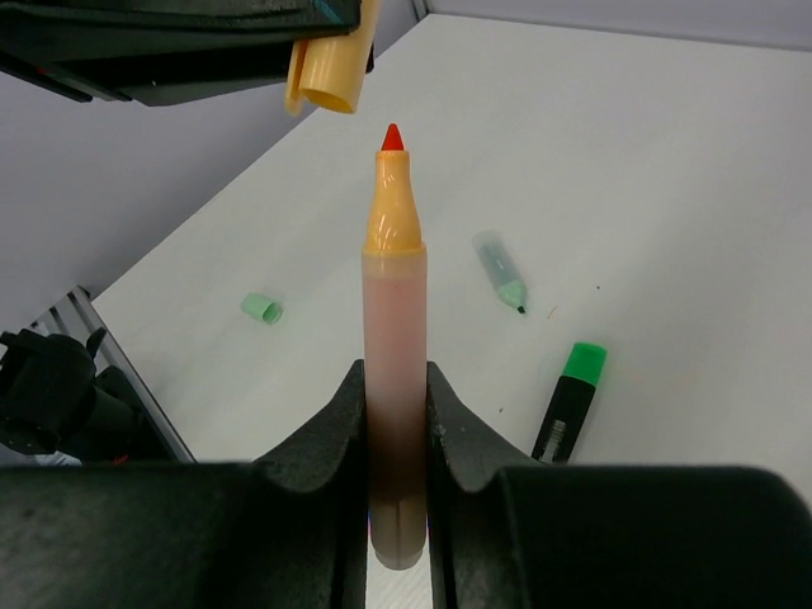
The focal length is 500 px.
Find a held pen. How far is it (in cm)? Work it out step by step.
Pixel: (391, 355)
Opposite edges: (364, 347), (425, 347)
Apparent size = 425 - 364 = 61 px
Actual size ≈ 1.3 cm
Distance from the camera = focal length · actual size / apparent size = 500 · 1.3 / 61 = 10.7 cm
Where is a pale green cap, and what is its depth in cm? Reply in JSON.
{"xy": [263, 307], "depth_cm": 52.0}
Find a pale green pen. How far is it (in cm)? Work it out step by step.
Pixel: (501, 270)
Opposite edges: (489, 282), (516, 268)
Apparent size = √((516 - 489)² + (282 - 268)²) = 30 px
Actual size ≈ 2.8 cm
Distance from the camera = focal length · actual size / apparent size = 500 · 2.8 / 30 = 46.7 cm
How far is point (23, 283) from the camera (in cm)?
65.2
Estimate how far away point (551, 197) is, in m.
0.50
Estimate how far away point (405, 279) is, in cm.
10.2
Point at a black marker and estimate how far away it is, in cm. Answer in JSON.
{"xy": [567, 399], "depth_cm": 36.0}
